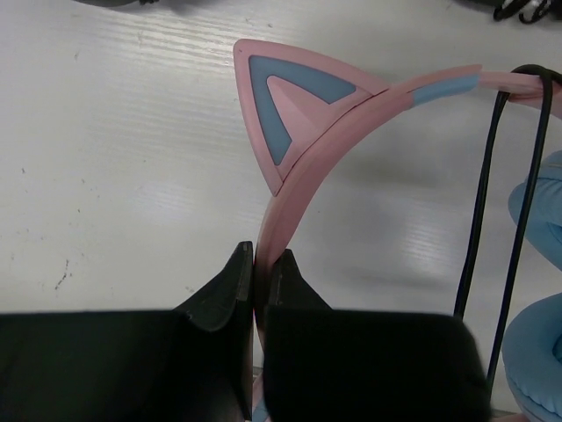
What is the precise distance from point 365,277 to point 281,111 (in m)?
0.227

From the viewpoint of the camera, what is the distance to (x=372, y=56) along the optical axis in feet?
0.783

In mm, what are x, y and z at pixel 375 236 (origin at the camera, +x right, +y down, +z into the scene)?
(80, 19, 294)

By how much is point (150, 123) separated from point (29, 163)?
114mm

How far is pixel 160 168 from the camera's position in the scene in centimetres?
28.0

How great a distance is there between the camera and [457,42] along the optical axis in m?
0.232

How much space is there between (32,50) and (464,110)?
318mm

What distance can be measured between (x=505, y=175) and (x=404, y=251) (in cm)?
9.8

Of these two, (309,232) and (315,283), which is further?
(315,283)

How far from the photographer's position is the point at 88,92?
25.9 cm

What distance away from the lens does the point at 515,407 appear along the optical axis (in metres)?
0.362

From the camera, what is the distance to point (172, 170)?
11.05 inches

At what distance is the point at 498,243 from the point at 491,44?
157 millimetres

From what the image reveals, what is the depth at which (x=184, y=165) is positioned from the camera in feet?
0.913

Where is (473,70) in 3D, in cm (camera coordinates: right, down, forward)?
(6.1, -4.6, 10.9)

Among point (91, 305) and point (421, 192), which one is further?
point (91, 305)

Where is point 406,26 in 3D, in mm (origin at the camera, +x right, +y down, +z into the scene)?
(84, -126, 230)

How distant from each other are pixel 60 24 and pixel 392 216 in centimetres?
28.7

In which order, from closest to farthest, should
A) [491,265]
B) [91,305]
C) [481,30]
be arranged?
[481,30] < [491,265] < [91,305]

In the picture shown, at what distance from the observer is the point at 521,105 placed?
0.245 meters

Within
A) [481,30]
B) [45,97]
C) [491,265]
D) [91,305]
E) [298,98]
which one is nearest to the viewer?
[298,98]

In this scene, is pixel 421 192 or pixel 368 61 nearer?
pixel 368 61

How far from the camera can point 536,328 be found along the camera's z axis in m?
0.164
